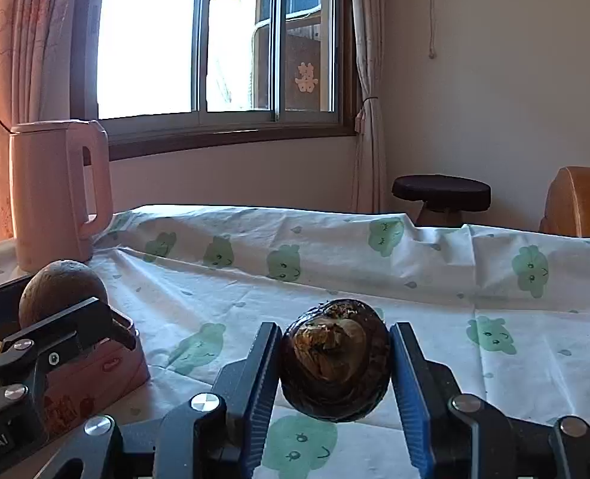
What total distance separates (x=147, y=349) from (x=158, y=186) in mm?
1196

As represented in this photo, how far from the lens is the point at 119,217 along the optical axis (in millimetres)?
553

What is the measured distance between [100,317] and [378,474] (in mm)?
166

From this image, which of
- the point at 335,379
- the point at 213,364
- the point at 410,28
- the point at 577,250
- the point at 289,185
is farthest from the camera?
the point at 410,28

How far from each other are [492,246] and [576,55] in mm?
2233

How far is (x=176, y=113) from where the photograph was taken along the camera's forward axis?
56.03 inches

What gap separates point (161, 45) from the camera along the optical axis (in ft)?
4.346

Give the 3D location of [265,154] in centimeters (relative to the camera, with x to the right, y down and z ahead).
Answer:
(-15.4, -42.5, 180.6)

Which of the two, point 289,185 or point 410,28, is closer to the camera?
point 289,185

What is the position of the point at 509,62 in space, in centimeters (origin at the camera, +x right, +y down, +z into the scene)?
(135.4, -115.5, 186.7)

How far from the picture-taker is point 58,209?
1.477 feet

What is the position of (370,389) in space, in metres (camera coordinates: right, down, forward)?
(0.022, 0.045, 0.101)

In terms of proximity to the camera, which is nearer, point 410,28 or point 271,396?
point 271,396

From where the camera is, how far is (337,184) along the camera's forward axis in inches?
91.52

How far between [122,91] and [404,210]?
6.228ft

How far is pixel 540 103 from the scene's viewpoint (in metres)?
1.815

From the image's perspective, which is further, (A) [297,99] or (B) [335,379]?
(A) [297,99]

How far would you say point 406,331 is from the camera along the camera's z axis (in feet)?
0.356

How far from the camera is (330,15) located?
82.49 inches

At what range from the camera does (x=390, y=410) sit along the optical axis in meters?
0.223

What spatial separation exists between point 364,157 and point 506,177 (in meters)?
0.962

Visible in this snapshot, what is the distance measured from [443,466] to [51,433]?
24.6cm

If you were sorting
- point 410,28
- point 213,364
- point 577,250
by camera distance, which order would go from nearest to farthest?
point 213,364 < point 577,250 < point 410,28
